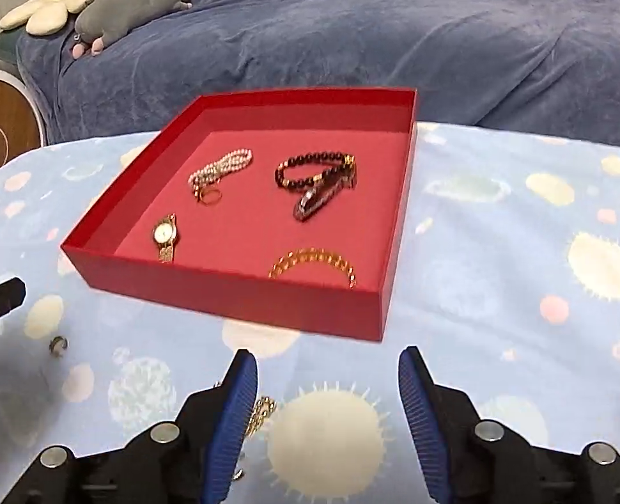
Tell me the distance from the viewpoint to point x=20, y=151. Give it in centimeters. 99.2 cm
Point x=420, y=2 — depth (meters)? 0.771 m
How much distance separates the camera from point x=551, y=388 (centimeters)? 18.0 cm
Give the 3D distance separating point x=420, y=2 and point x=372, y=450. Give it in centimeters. 93.7 cm
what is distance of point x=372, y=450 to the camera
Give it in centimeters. 17.9 cm
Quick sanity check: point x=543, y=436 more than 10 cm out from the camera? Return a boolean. true
